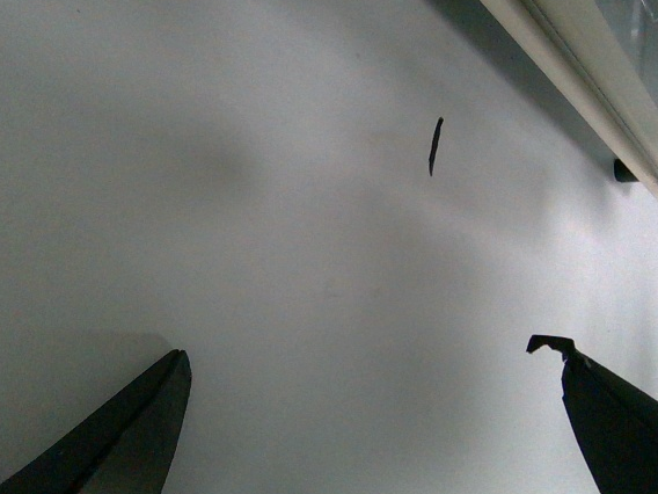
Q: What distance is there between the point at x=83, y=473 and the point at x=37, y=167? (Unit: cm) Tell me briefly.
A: Just about 5.4 cm.
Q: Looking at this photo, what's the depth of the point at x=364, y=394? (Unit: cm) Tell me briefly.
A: Maybe 13.7 cm.
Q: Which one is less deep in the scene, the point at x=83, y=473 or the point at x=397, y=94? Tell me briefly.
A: The point at x=83, y=473, by the look of it.
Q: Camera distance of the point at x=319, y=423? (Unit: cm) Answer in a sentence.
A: I'd say 12.5 cm.
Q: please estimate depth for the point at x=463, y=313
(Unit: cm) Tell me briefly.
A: Depth: 17.3 cm.
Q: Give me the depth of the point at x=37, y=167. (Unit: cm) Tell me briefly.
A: Maybe 8.4 cm.
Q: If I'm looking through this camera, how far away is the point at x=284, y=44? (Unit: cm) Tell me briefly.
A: 12.0 cm.
